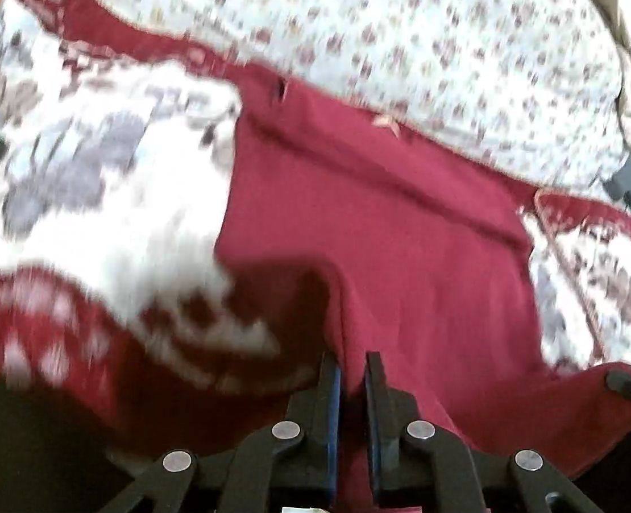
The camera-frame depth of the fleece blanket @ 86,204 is 7.5 inches.
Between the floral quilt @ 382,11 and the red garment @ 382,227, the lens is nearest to the red garment.
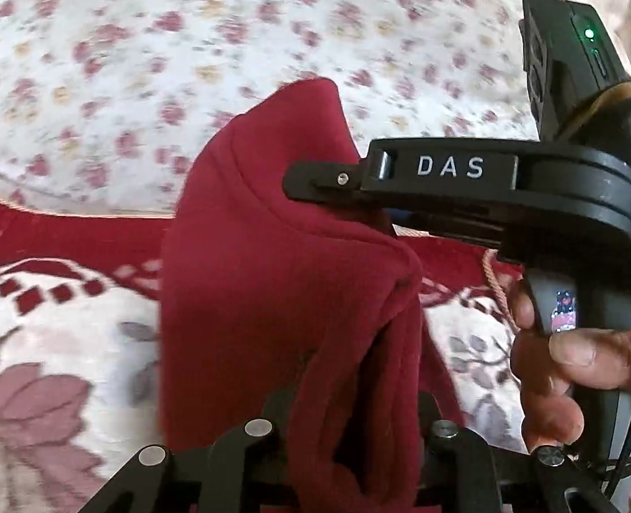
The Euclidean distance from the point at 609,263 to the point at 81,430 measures 10.6 inches.
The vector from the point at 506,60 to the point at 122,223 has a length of 24.2 inches.
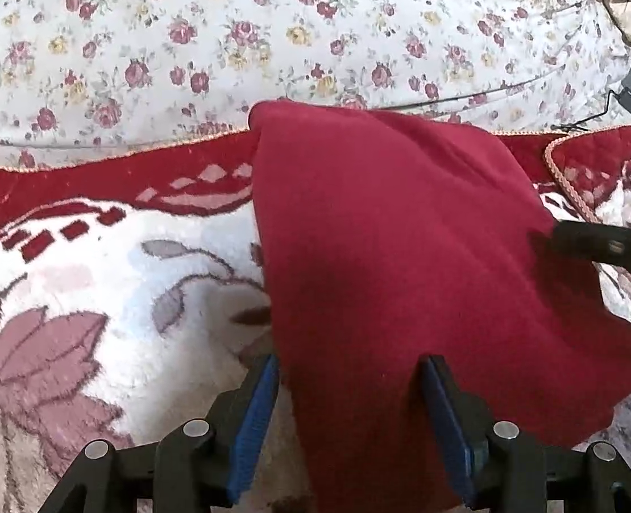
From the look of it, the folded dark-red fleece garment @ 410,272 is 5.6 inches from the camera.
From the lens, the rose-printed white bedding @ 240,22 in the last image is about 11.4 inches away.
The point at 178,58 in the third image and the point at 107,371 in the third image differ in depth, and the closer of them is the point at 107,371 in the third image.
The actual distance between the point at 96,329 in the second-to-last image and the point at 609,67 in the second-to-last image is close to 12.7 inches.
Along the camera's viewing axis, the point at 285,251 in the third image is 6.1 inches out.
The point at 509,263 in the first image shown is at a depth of 14.5 inches.
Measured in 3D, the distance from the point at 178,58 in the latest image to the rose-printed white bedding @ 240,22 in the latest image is 2.8 inches.
